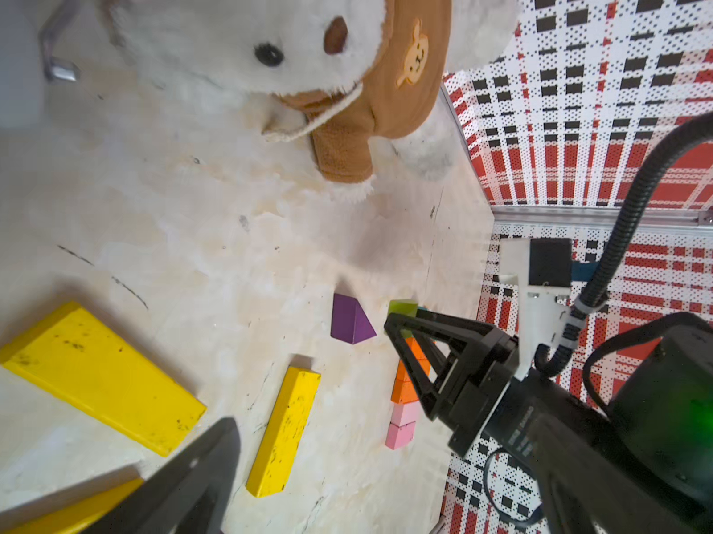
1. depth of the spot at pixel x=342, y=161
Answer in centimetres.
22.8 centimeters
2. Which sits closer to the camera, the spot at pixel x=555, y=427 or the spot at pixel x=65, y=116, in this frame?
The spot at pixel x=555, y=427
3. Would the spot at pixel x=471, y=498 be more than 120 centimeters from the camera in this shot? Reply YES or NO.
NO
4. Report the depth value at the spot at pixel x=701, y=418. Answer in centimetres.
12.6 centimeters
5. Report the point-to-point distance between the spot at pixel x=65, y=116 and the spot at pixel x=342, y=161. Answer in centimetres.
14.4 centimeters
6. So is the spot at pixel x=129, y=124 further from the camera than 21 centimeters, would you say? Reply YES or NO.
NO
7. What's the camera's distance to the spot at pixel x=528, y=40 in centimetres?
37.6 centimeters
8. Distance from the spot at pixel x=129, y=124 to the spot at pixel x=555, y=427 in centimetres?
21.5 centimeters
